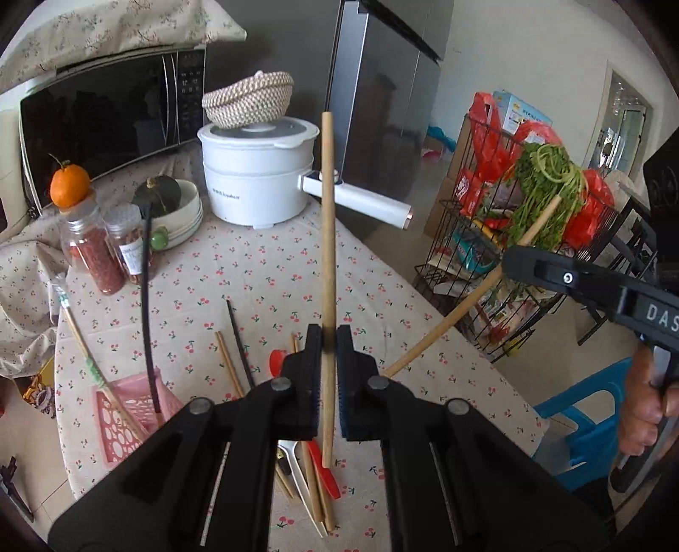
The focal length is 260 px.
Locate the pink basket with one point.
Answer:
[115, 421]

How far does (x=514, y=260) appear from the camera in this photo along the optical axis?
11.0cm

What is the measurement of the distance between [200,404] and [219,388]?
23.7 centimetres

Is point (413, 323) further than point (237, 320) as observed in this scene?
Yes

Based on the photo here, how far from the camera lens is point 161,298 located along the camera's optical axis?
1.103ft

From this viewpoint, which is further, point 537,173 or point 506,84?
point 506,84

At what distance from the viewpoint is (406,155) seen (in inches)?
39.47

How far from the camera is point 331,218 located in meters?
0.132

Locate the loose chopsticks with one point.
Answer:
(316,493)

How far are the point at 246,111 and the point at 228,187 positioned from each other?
0.447 ft

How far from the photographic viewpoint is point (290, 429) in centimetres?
6.5

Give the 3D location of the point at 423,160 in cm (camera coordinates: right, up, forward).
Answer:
(87.4, 98.0, 214.4)

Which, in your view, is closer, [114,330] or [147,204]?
[114,330]

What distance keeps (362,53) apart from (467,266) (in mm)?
495

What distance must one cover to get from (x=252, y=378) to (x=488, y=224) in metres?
0.443

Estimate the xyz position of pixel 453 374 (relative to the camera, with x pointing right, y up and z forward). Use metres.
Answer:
(0.169, -0.145, 0.302)

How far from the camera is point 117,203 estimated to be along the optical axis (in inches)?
17.72

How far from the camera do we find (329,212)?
0.432 ft

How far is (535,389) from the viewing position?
0.601m
